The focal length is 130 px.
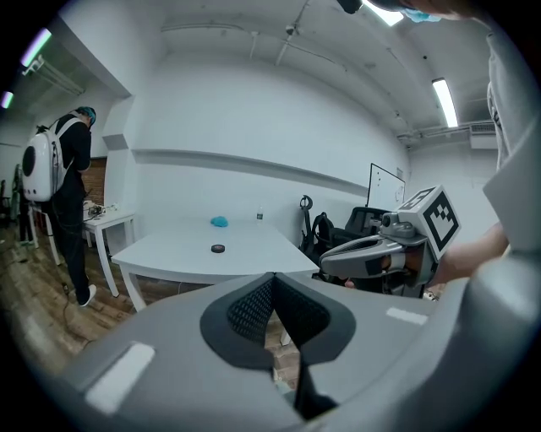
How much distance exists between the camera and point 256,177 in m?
1.52

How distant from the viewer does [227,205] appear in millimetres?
1478

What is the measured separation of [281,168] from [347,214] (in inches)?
55.79

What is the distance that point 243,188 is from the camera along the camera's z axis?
150.2 centimetres

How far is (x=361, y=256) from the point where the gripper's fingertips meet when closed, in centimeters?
8.7

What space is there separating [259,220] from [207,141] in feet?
3.41

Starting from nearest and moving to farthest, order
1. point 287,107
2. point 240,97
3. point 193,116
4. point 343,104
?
1. point 193,116
2. point 240,97
3. point 287,107
4. point 343,104

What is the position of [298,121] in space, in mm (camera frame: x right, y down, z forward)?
(339, -1211, 1427)

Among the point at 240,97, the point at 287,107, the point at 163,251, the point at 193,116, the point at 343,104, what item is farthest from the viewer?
the point at 343,104

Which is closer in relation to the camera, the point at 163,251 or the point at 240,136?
the point at 163,251

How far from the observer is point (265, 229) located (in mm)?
1241

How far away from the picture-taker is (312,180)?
5.713 feet

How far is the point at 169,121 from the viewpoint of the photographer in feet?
3.31

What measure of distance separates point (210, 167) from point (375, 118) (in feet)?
10.62

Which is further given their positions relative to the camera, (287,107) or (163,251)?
(287,107)

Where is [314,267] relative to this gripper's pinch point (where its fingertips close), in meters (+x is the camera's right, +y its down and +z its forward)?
(0.212, 0.224, 0.509)

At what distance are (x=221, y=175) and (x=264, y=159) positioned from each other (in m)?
0.53

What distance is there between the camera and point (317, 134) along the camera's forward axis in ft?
5.00

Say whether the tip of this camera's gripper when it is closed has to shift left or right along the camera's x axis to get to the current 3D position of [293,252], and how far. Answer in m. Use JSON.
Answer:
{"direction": "right", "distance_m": 0.124}

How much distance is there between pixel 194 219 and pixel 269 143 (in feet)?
3.85

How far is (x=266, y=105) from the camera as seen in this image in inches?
50.69

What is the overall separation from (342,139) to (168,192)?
2500mm

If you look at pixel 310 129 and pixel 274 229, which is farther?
pixel 310 129

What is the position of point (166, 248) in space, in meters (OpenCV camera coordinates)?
(-0.562, 0.183, 0.547)

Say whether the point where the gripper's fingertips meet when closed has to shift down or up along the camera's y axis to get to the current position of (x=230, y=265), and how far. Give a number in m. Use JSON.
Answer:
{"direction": "down", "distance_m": 0.183}

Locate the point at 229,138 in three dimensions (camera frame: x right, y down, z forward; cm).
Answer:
(-47.2, -82.7, 124.2)

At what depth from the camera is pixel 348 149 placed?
170.5 centimetres
